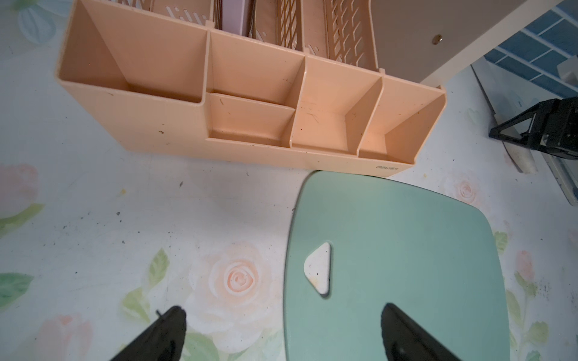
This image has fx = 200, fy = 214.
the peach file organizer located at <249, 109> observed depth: 19.1 centimeters
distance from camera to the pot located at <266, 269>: Can't see any pot
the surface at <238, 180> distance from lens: 23.1 centimeters
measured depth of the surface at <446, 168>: 33.6 centimeters
